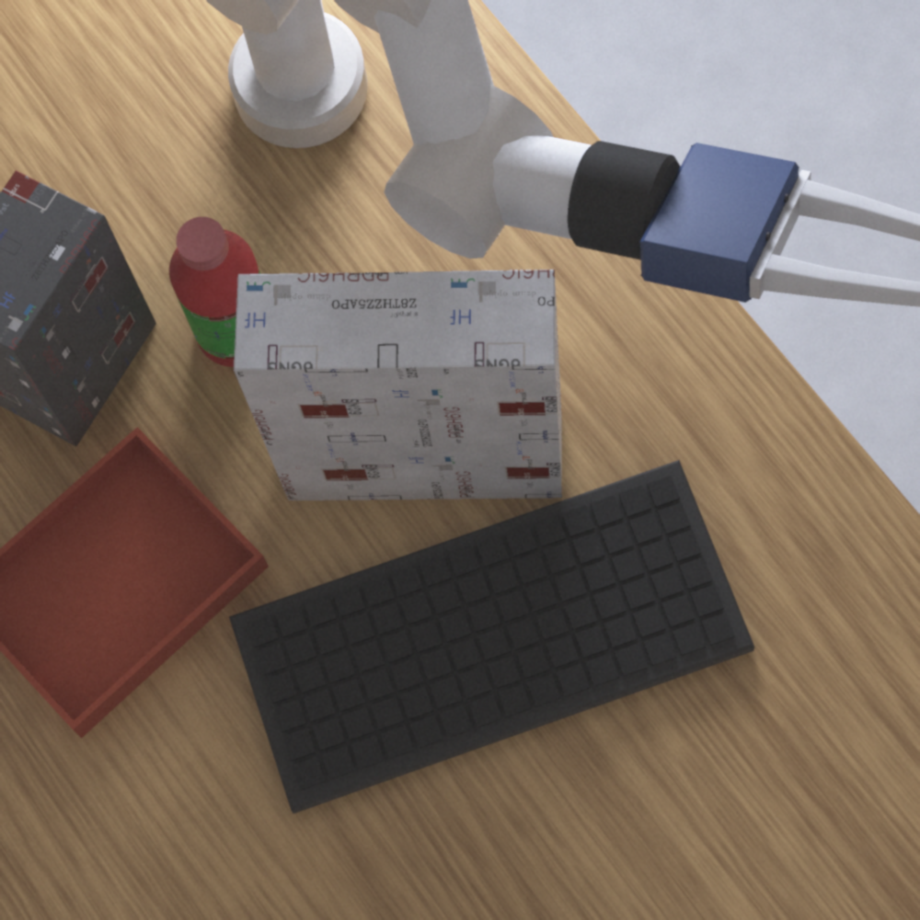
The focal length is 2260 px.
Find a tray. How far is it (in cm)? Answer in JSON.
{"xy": [116, 580], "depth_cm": 143.6}
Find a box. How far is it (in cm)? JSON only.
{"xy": [404, 383], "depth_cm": 125.0}
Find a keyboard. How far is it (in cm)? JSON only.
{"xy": [488, 636], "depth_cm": 139.5}
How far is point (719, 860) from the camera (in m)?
1.359
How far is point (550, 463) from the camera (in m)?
1.376
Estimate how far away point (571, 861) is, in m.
1.364
